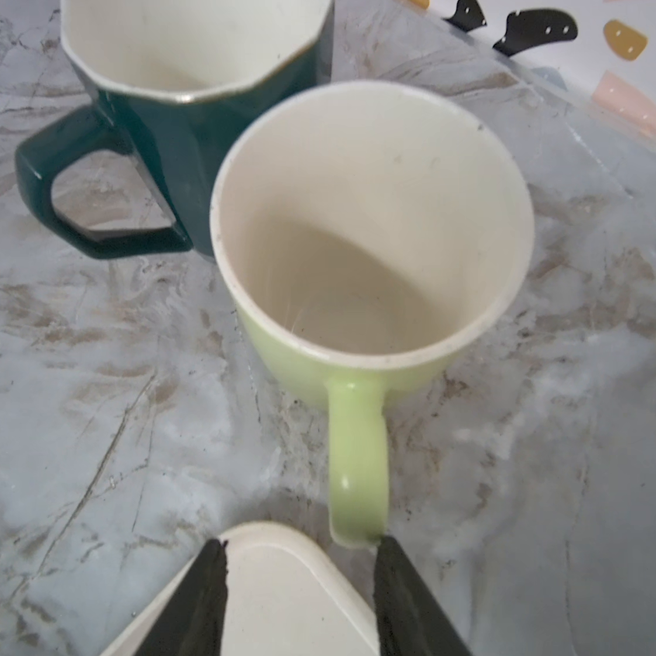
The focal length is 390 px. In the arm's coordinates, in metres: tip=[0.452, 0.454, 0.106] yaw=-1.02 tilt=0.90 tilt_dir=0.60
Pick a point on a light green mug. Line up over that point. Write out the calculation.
Light green mug: pixel (374, 222)
Spot straight below the gripper: (306, 546)
Offset right in the image ≈ 0.029 m
Offset up in the image ≈ 0.104 m
Image right, in the arm's axes = (cos(yaw), sin(yaw)) = (cos(-1.02), sin(-1.02)) = (0.523, -0.852)
Image up, in the arm's axes = (-sin(yaw), cos(yaw)) = (0.852, 0.523)
Move = offset right × image right + offset up × image up = 0.029 × (0.523, -0.852) + 0.104 × (0.852, 0.523) = (0.104, 0.030) m
Target = tip + move = (0.452, 0.454) + (0.104, 0.030) = (0.556, 0.484) m
Length of the move = √(0.104² + 0.030²) = 0.108 m
Lined up already (within 0.02 m)? 0.108 ≥ 0.02, so no
